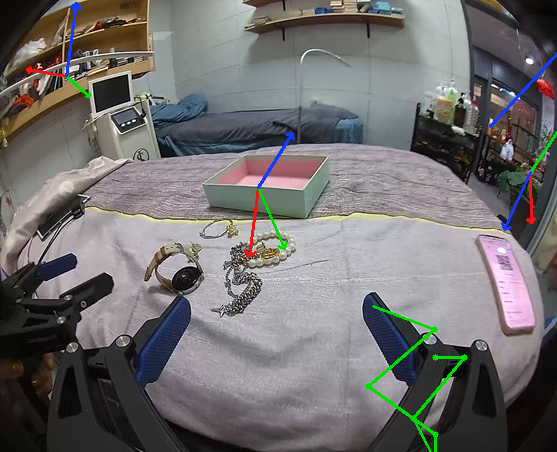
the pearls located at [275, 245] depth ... 27.7 cm
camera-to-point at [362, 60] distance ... 101.4 cm
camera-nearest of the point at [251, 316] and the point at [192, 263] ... the point at [251, 316]
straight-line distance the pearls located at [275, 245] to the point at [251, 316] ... 10.7 cm
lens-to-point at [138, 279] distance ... 24.6 cm
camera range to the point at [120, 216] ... 40.4 cm
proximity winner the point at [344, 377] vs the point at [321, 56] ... the point at [344, 377]
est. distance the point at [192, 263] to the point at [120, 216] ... 29.9 cm
